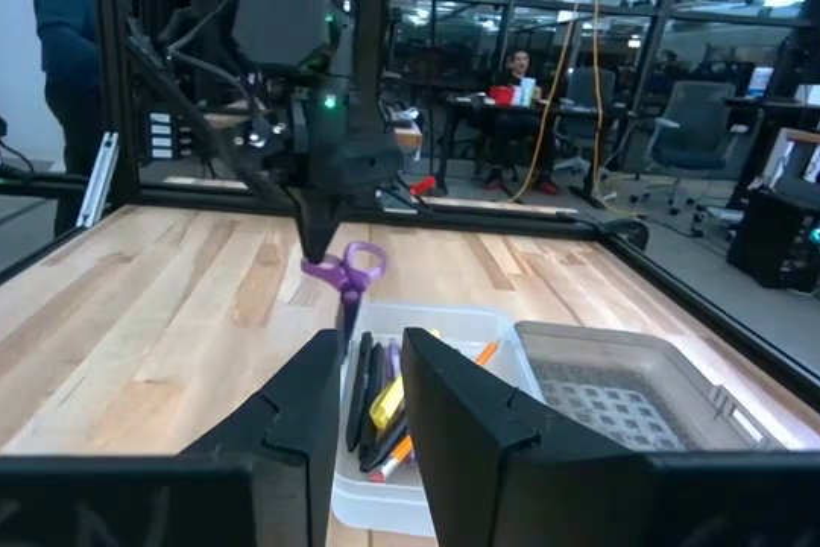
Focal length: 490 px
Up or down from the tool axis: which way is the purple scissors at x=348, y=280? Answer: down
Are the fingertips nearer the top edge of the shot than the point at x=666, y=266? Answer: no
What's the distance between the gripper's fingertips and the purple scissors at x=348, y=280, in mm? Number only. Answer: 298
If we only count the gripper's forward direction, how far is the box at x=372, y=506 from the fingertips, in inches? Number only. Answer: 3.9
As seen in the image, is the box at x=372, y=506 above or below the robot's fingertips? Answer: below
